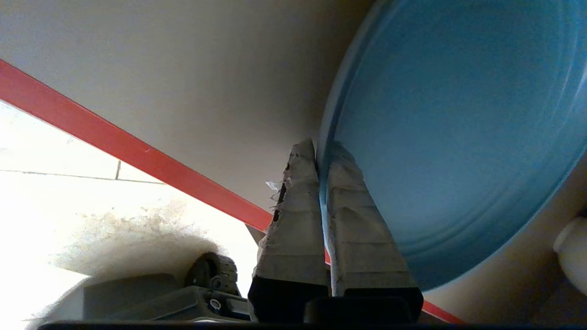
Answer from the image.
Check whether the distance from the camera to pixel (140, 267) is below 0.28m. No
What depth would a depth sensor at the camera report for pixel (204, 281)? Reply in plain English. Close to 0.618m.
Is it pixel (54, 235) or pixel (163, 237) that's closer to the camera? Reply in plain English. Pretty sure it's pixel (54, 235).
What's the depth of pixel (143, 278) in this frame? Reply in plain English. Looks like 0.626m.
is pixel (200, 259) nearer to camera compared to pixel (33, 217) No
